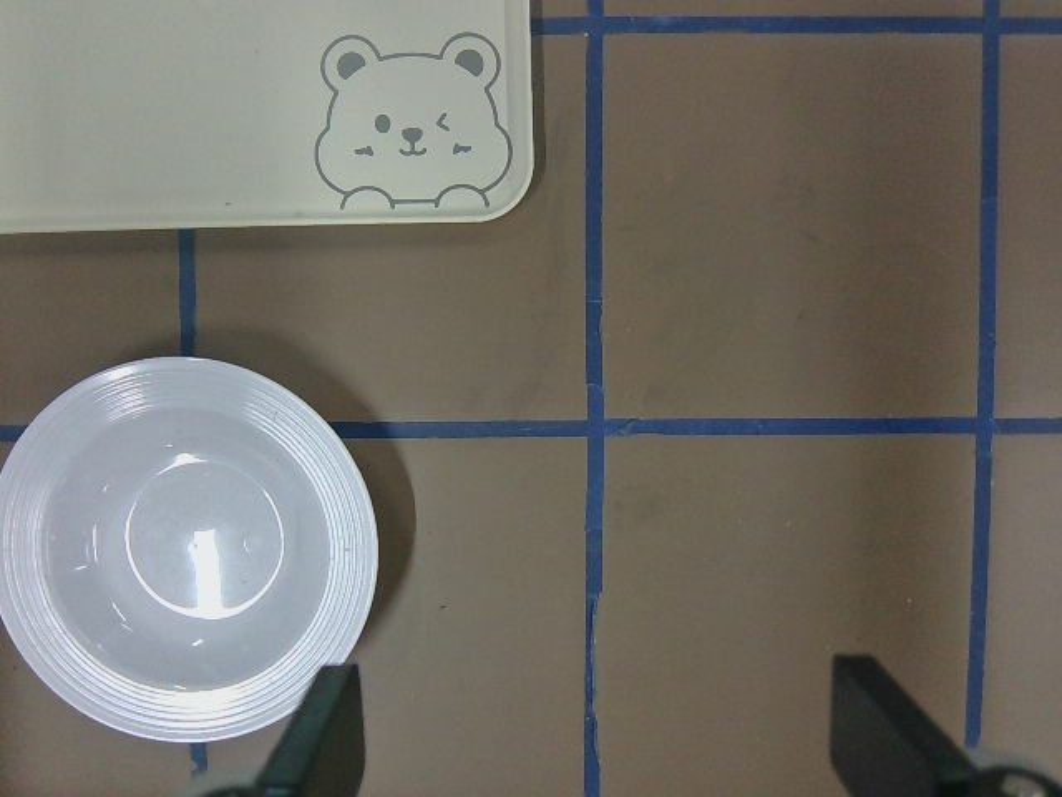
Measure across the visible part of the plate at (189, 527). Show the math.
True span ≈ 22.6 cm
Opposite edges: (188, 359), (188, 741)
Span in pixels = 741 − 359 = 382 px
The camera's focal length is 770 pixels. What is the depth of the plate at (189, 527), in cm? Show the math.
Distance from the camera = focal length × true span / span in pixels = 770 × 22.6 / 382 = 45.6 cm
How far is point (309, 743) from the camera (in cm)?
11.7
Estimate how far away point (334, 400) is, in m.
0.471
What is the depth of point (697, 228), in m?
0.466
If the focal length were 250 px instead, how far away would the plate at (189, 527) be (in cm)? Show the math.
Distance from the camera = focal length × true span / span in pixels = 250 × 22.6 / 382 = 14.8 cm
